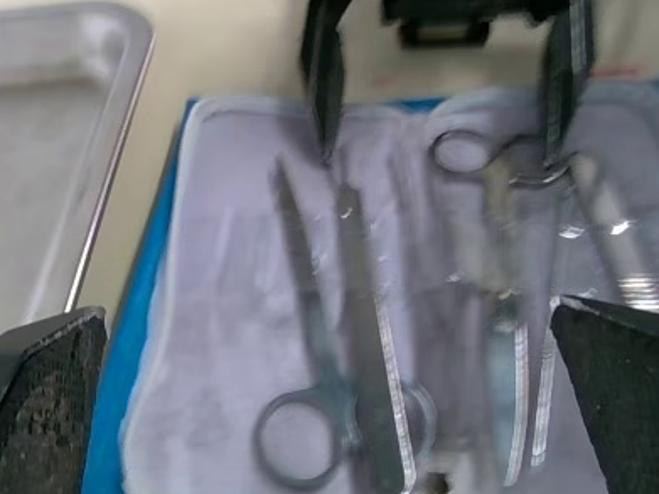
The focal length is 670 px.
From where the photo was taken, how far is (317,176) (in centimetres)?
23.2

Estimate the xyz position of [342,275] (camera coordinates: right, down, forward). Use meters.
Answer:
(0.004, 0.009, 0.203)

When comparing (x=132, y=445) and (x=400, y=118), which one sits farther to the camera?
(x=400, y=118)

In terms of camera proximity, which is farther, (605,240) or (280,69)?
(280,69)

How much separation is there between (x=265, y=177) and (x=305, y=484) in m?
0.110

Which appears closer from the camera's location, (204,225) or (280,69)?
(204,225)

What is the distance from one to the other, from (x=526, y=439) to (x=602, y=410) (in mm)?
80

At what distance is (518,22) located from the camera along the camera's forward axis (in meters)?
0.284

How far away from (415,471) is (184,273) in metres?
0.094

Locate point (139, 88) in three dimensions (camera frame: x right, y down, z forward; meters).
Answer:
(-0.081, -0.067, 0.277)

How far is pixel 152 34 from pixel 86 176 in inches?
3.31

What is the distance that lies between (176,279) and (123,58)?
12.5cm

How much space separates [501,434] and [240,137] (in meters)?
0.141

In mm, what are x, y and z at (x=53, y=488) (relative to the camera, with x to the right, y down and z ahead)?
(-32, 28, 74)

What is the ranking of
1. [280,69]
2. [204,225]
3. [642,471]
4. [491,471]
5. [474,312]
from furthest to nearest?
1. [280,69]
2. [204,225]
3. [474,312]
4. [491,471]
5. [642,471]

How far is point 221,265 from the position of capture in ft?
0.693

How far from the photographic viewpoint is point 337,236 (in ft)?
0.701

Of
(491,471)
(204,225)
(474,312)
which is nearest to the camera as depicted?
(491,471)

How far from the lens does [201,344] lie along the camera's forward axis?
19.3 cm

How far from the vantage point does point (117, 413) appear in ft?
0.595

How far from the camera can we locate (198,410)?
180 millimetres

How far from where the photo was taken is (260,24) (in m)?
0.298

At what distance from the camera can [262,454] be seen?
0.558ft
